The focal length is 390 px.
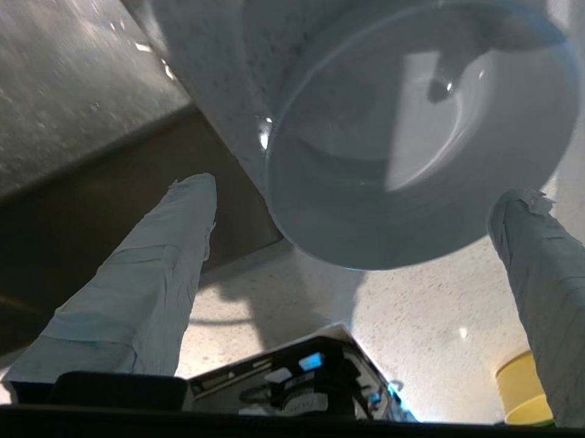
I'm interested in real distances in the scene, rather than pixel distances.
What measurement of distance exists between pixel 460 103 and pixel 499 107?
0.061ft

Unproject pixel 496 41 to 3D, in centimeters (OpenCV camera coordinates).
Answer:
(8.6, -7.5, 15.8)

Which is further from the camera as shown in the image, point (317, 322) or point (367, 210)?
point (317, 322)

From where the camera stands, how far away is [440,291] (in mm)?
304

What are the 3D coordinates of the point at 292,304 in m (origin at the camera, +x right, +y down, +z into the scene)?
(0.001, 0.063, 0.288)

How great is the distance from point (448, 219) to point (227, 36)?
140mm

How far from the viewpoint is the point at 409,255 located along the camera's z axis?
20.2cm

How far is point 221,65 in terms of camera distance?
16.4 cm

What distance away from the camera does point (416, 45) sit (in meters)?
0.168

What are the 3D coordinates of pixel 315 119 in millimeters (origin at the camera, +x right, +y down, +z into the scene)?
(11, -48, 188)

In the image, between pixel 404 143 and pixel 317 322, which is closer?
pixel 404 143

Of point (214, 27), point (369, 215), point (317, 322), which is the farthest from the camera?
point (317, 322)

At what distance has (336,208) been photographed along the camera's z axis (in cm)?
21.0

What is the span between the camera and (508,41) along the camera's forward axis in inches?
6.14

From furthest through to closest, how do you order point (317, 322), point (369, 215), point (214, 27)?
point (317, 322) → point (369, 215) → point (214, 27)

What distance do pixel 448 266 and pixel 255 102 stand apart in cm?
19.1

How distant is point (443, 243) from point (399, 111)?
0.072m

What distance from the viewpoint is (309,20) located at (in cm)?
15.7

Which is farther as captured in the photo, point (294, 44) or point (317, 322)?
point (317, 322)

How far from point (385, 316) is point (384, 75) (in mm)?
205

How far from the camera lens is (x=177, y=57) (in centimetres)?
15.9

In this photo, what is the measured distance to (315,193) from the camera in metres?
0.204

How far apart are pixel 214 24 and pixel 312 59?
4.2cm
